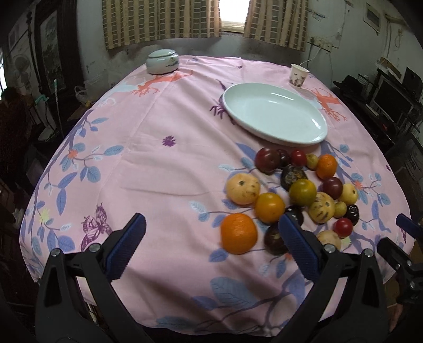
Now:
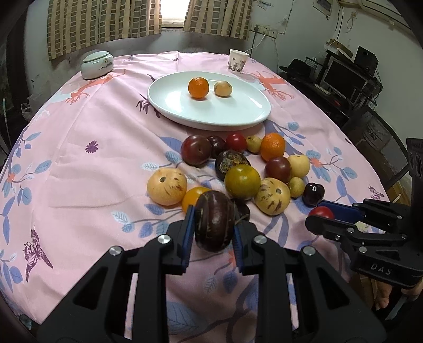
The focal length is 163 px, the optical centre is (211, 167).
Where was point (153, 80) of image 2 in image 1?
[223, 85]
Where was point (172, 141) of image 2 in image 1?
[246, 149]
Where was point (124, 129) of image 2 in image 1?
[200, 130]
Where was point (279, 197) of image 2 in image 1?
[326, 209]
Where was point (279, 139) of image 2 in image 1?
[333, 161]
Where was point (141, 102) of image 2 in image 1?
[216, 107]
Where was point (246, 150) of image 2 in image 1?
[305, 166]
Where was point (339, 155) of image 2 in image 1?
[378, 180]
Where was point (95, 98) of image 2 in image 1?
[166, 94]
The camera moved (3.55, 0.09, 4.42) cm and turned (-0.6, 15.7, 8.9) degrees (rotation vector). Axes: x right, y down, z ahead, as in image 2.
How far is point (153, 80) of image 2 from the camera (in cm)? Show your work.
In image 1: (223, 85)
Lens distortion: too large to triangulate
Estimated depth ~ 38.1 cm
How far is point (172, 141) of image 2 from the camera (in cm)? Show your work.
In image 1: (246, 149)
Lens distortion: small
Without the rotation = (246, 149) rotated by (0.6, -15.7, -8.9) degrees = (198, 146)
Shift in x = 198 - 172 = 26 px
Pixels from centre = 198 - 211 = -13 px
Depth = (focal length * move right - pixels from centre * move ahead) / shift = (163 * 3.55 - (-13) * 4.42) / 26 = (578.65 - (-57.46)) / 26 = 636.11 / 26 = 24.5 cm
